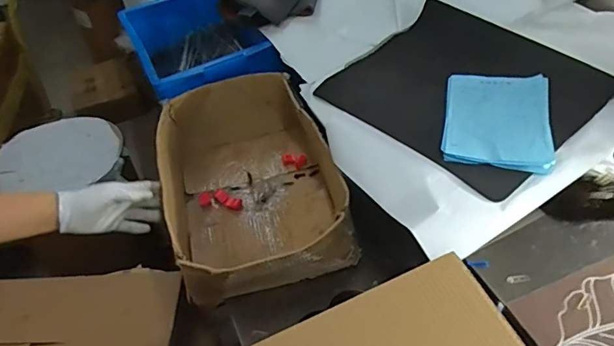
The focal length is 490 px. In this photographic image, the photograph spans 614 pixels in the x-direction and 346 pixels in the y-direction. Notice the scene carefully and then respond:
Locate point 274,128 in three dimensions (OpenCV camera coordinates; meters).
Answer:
(-0.071, -0.095, 1.052)

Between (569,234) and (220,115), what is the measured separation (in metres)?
0.686

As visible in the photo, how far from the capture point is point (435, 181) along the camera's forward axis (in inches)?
26.66

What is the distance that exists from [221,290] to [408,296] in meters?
0.304

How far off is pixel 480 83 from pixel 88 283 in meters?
0.813

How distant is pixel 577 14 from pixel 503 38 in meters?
0.170

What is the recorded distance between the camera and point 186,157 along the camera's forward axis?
3.354ft

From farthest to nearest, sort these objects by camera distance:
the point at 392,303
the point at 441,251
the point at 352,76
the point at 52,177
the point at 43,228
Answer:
the point at 52,177 → the point at 352,76 → the point at 43,228 → the point at 441,251 → the point at 392,303

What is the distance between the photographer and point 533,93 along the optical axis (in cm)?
77.5

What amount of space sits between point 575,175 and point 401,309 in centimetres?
32.2

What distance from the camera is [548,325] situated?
542mm

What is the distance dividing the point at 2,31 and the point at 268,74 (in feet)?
4.505

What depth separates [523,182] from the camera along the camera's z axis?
663mm

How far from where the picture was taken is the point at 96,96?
8.035 ft

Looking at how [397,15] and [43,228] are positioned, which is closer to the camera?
[43,228]

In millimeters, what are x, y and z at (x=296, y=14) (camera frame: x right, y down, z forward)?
(-22, -348, 1070)

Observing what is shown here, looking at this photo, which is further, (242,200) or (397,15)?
(397,15)

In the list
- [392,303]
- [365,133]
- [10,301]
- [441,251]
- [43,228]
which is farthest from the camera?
[10,301]

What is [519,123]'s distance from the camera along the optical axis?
2.393 ft

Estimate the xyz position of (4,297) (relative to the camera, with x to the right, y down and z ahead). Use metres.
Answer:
(-0.602, 0.247, 0.972)

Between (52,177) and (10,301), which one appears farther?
(52,177)

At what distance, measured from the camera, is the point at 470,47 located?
0.858 metres

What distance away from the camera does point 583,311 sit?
1.797 ft
